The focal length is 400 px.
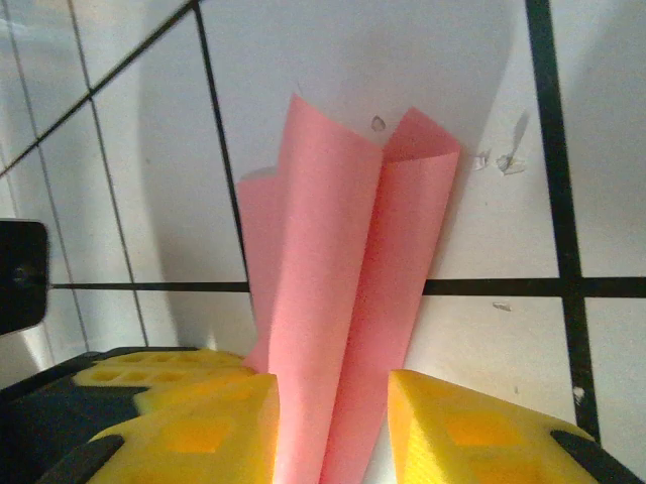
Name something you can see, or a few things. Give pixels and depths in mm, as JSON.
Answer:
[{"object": "plane", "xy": [343, 282], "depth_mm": 100}]

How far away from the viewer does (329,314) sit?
0.103 metres

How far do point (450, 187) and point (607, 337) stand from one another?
0.138ft

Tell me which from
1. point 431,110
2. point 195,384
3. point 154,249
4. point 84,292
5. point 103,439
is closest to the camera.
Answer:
point 103,439

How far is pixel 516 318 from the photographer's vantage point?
0.085 m

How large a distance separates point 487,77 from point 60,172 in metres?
0.262

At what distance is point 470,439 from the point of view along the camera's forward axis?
0.073 meters

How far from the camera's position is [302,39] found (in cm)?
10.8

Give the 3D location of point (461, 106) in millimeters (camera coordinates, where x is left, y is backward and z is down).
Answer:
(-30, -84, -30)

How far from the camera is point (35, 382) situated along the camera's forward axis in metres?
0.142

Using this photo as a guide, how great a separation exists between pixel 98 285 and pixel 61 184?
0.233 ft

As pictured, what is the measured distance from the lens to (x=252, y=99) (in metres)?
0.125

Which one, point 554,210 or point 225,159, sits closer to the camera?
point 554,210

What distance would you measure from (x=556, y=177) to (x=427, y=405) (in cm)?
4.9

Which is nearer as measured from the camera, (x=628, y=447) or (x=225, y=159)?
(x=628, y=447)

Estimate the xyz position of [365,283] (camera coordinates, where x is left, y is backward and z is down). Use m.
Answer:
(-0.011, -0.105, 0.010)

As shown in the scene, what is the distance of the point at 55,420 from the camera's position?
0.398ft

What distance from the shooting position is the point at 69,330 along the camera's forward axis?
301mm
